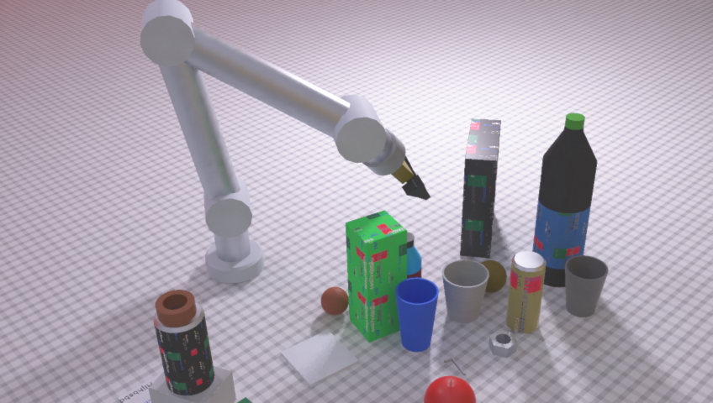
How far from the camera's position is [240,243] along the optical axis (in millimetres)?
1418

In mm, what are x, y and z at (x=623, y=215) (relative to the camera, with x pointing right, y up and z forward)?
(534, -28, 1590)

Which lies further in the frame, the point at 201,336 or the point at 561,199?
the point at 561,199

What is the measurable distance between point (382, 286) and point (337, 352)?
0.425 ft

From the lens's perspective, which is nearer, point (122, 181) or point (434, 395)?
point (434, 395)

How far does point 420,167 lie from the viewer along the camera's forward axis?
69.98 inches

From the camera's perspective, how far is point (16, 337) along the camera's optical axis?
1.32 metres

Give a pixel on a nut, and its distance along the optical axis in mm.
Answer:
(504, 348), 1243 mm

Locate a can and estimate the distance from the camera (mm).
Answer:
[525,292], 1249 mm

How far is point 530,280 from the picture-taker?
4.054 ft

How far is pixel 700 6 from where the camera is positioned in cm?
265.3

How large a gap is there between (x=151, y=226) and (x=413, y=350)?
0.63 m

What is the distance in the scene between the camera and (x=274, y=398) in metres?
1.19

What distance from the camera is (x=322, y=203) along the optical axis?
1.66 meters

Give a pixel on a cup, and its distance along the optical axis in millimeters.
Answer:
(418, 314), 1218 millimeters

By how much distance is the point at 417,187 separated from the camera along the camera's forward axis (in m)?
1.38

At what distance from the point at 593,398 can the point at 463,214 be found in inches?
16.02

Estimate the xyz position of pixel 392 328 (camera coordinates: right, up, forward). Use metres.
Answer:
(0.059, -0.209, 1.302)

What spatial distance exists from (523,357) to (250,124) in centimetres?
100.3

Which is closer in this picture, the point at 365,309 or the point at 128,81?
the point at 365,309

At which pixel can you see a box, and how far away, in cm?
[479, 187], 140.3 cm
